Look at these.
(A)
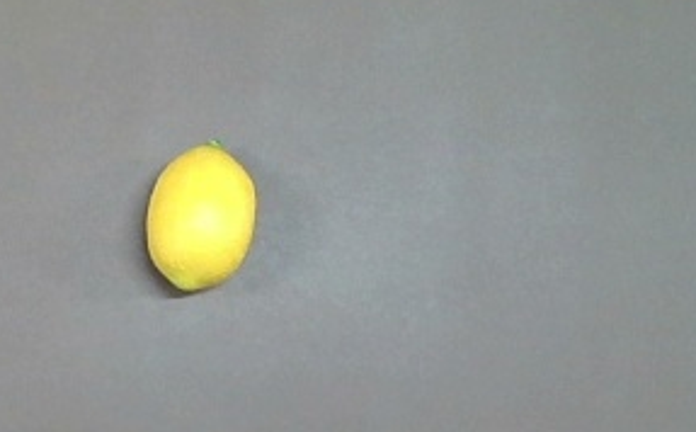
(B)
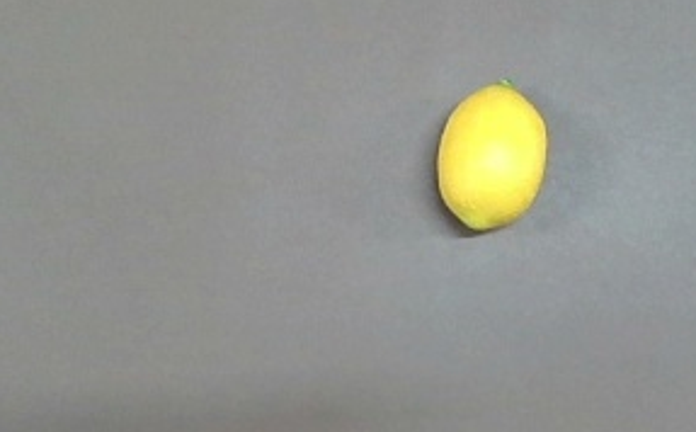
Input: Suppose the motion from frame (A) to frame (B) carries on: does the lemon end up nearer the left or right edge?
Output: Right.
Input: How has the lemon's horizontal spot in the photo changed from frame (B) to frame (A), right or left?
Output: Left.
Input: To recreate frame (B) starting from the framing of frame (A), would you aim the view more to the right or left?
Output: Left.
